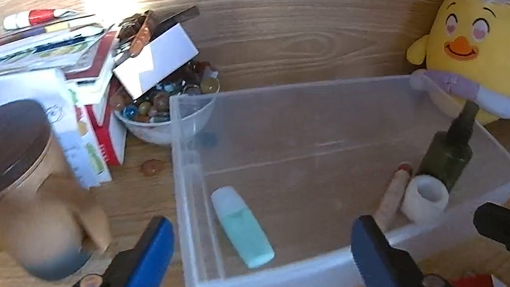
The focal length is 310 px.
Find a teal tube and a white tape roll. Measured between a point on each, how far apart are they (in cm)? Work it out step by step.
Teal tube: at (242, 226), depth ≈ 22.0 cm
White tape roll: at (425, 198), depth ≈ 22.1 cm
Difference across the image ≈ 14.8 cm
Depth difference = 22.1 - 22.0 = 0.1 cm
Straight-line distance = √(difference across the image² + depth difference²) = √(14.8² + 0.1²) = 14.8 cm
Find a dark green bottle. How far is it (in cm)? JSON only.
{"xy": [450, 151], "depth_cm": 22.8}
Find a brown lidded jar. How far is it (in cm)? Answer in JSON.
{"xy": [18, 188], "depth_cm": 12.9}
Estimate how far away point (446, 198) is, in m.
0.223
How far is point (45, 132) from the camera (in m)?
0.150
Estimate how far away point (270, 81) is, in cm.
37.9
